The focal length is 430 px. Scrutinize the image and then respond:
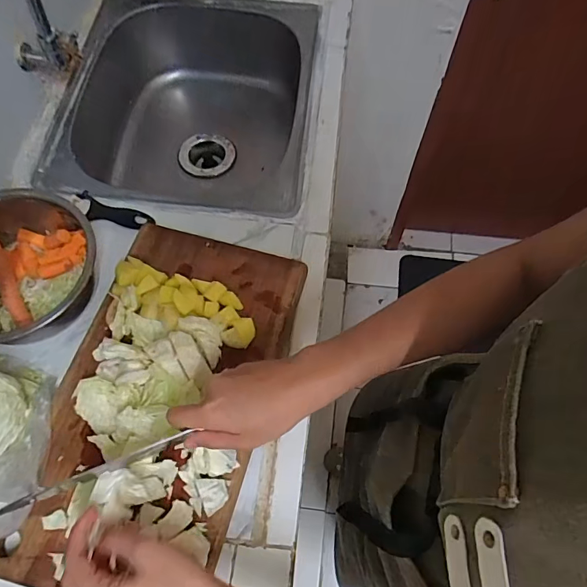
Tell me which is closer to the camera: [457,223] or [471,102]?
[471,102]

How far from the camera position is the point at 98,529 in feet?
1.09

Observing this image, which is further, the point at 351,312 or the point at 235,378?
the point at 351,312

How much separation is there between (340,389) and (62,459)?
31.1 cm

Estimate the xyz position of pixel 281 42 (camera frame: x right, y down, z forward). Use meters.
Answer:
(-0.022, -0.487, 0.908)

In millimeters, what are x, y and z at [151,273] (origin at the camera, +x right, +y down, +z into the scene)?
(-169, -21, 520)

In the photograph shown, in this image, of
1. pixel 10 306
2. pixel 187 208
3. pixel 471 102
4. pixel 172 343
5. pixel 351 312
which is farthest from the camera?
pixel 351 312

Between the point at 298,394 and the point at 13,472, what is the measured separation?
29.0cm

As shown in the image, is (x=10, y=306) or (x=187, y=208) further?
(x=187, y=208)

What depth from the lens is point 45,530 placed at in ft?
1.33

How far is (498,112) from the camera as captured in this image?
1.36 m

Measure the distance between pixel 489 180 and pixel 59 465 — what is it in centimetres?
163.2

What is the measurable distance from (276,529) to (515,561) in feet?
0.94

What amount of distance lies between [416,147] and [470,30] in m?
0.36

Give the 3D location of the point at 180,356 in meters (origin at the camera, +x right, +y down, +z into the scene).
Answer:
(-0.117, 0.067, 0.445)

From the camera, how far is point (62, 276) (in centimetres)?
54.4

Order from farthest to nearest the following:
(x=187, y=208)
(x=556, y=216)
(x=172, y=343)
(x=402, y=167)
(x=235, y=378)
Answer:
(x=556, y=216) → (x=402, y=167) → (x=187, y=208) → (x=172, y=343) → (x=235, y=378)

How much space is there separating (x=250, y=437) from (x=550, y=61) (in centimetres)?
137.7

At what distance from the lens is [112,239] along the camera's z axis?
2.072 feet

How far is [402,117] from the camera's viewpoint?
1.26 metres

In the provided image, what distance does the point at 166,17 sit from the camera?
2.934ft

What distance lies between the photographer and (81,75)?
763 mm

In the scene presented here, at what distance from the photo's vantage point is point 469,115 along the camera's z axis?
133.7cm
